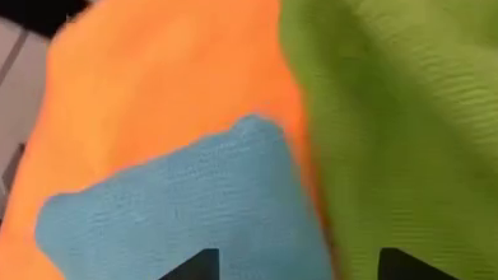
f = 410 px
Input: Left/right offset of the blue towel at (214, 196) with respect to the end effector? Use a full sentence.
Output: To be in line with the blue towel at (214, 196), the fingertips should slide 2.8 centimeters left.
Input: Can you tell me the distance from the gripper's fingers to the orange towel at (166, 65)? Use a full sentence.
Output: From the end effector fingertips to the orange towel at (166, 65) it is 14.3 centimeters.
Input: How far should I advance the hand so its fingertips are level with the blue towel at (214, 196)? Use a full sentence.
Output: For the fingertips to be even with the blue towel at (214, 196), the arm must advance 3.0 centimeters.
